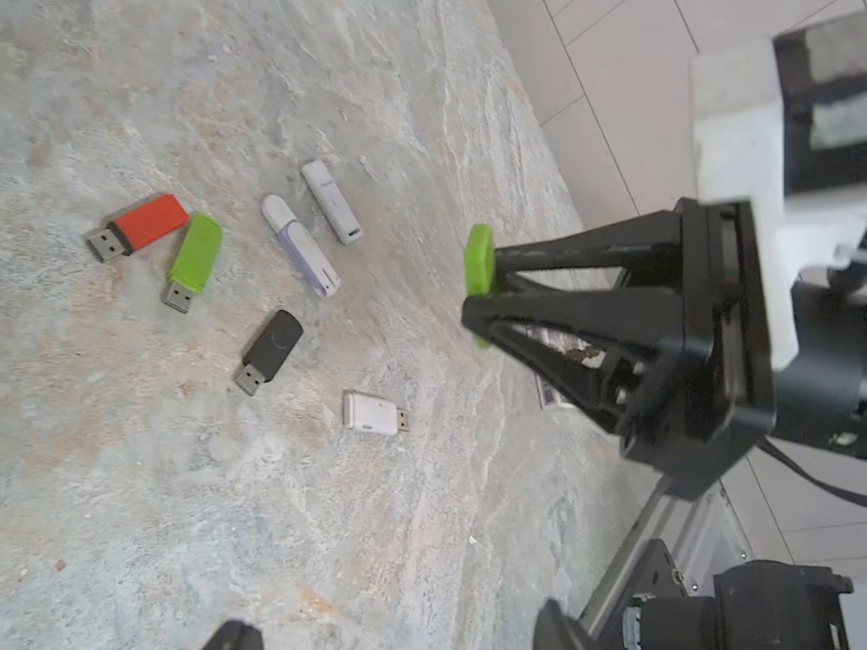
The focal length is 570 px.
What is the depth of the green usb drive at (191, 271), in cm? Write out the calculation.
Actual size ≈ 5.1 cm
Edge pixels: (177, 309), (211, 218)
Size in pixels = √((211 - 177)² + (309 - 218)²) = 97 px
Distance from the camera = focal length · actual size / size in pixels = 570 · 5.1 / 97 = 30.0 cm
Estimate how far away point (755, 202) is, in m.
0.145
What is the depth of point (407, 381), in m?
0.378
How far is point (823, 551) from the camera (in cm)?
65.2
